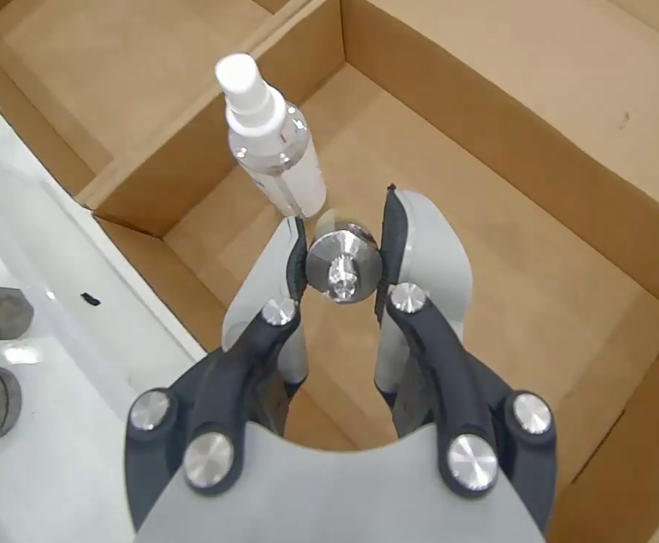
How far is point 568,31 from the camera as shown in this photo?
0.699 ft

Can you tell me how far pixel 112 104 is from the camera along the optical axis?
0.285 m

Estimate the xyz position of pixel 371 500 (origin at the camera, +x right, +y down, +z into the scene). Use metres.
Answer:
(0.006, 0.035, 0.059)

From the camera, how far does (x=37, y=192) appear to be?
262mm

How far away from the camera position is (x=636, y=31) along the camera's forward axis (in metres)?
0.228

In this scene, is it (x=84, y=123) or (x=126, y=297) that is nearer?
(x=126, y=297)

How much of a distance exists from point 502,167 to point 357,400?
185 millimetres

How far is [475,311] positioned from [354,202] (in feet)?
0.365

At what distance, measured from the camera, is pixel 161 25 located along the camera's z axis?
0.291 metres

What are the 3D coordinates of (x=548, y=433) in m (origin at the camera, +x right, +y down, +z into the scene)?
(0.042, 0.031, 0.068)

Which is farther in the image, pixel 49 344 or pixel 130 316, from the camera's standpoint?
pixel 49 344

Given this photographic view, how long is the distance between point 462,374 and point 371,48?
0.239 metres

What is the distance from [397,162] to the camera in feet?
0.818

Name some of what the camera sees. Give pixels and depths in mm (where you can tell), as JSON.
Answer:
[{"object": "small shiny metal cylinder", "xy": [341, 276]}, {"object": "box floor", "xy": [560, 300], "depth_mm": 224}, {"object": "bottle", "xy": [273, 150], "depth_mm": 154}]

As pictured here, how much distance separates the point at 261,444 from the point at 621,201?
0.221 metres

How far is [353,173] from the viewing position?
0.252 meters

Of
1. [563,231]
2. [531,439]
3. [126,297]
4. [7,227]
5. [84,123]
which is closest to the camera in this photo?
[531,439]

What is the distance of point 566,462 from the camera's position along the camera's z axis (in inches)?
8.44
